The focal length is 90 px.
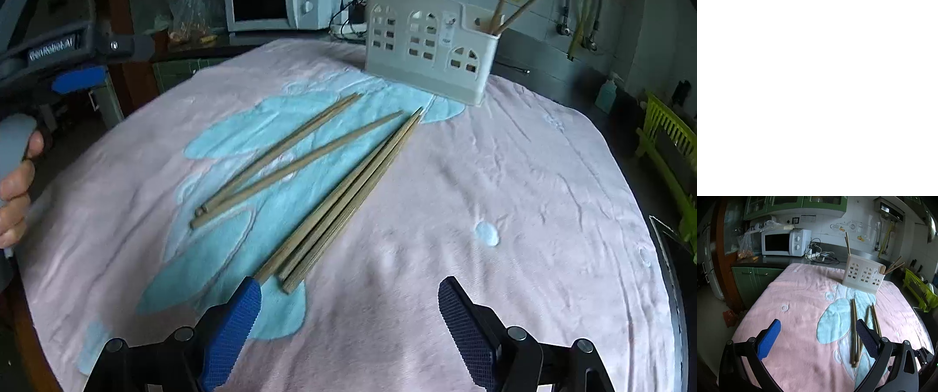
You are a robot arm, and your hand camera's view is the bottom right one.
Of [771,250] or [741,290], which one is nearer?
[771,250]

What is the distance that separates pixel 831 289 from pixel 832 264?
1.268 feet

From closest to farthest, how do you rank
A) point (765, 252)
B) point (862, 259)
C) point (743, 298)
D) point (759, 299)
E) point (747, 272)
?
point (759, 299)
point (862, 259)
point (747, 272)
point (765, 252)
point (743, 298)

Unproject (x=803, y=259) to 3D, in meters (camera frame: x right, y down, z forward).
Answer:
(-0.123, -0.278, 0.726)

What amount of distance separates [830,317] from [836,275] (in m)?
0.302

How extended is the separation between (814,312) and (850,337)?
12.6 centimetres

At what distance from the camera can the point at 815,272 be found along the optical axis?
49.3 cm

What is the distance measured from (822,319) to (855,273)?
0.254 metres

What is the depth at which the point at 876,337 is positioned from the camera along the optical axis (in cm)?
6.8

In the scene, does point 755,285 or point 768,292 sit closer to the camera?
point 768,292

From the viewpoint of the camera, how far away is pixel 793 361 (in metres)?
0.152

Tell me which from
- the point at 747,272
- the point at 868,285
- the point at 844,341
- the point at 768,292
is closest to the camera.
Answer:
the point at 844,341

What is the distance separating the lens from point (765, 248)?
719 mm

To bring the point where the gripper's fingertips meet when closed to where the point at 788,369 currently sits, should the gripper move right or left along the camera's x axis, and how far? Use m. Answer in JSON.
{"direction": "left", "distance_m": 0.062}

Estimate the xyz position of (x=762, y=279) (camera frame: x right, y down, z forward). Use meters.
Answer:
(-0.482, -0.121, 0.701)

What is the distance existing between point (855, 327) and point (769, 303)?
0.899 feet

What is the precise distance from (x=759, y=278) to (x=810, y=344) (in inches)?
29.72

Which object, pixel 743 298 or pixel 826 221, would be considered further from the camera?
pixel 743 298

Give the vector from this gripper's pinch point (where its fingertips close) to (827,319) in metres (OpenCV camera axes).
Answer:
(0.026, 0.039, 0.128)

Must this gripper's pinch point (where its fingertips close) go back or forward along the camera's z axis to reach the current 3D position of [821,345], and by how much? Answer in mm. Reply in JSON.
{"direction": "forward", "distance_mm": 62}

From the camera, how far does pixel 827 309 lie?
28.8cm

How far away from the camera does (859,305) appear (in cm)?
32.2

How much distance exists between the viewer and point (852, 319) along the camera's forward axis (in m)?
0.268

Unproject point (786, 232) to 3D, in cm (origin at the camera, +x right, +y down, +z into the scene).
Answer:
(-26.4, -50.7, 62.3)

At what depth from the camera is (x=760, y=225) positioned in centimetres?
69.1

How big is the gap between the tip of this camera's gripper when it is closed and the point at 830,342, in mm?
114

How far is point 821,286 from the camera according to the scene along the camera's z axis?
1.264 feet
